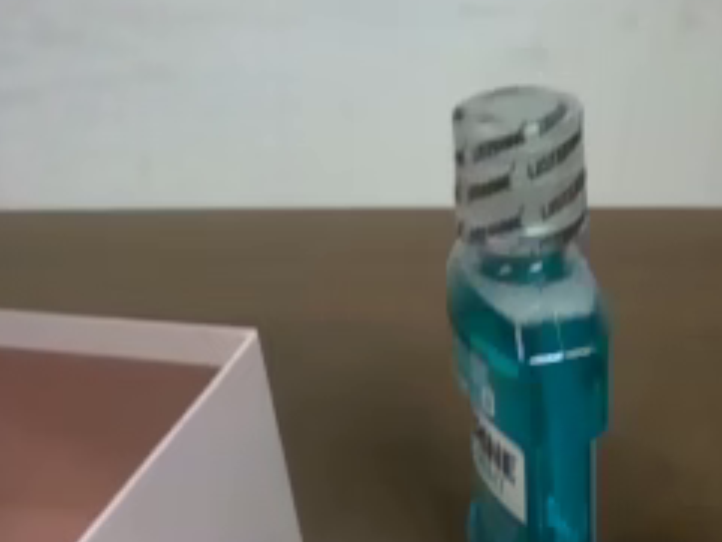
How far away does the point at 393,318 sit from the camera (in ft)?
1.691

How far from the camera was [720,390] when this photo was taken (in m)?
0.416

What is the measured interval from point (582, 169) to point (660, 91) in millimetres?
376

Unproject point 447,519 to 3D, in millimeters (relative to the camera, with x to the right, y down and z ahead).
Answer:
(33, 95, 363)

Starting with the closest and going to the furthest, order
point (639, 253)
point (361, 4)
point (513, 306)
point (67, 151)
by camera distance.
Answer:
point (513, 306) → point (639, 253) → point (361, 4) → point (67, 151)

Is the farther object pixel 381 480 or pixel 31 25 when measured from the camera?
pixel 31 25

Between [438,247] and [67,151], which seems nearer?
[438,247]

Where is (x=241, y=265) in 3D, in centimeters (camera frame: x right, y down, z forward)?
(-6.9, -0.3, 59.9)

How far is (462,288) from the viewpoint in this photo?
24.2 centimetres

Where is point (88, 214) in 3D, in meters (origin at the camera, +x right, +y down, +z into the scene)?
(-0.186, -0.038, 0.707)

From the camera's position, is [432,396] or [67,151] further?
[67,151]

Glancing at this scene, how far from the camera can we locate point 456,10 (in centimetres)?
58.5

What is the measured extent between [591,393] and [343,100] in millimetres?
429

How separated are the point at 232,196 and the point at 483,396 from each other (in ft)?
1.515

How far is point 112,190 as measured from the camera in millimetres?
705

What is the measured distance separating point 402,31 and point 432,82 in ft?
0.115

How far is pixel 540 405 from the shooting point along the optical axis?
0.749ft

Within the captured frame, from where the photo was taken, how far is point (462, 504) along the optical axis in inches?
14.54

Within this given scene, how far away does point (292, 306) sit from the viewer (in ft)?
1.774

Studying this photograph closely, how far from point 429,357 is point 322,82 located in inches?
9.06

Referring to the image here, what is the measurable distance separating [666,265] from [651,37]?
13.6cm

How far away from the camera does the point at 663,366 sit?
44.0cm

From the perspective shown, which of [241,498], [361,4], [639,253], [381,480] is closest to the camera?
[241,498]
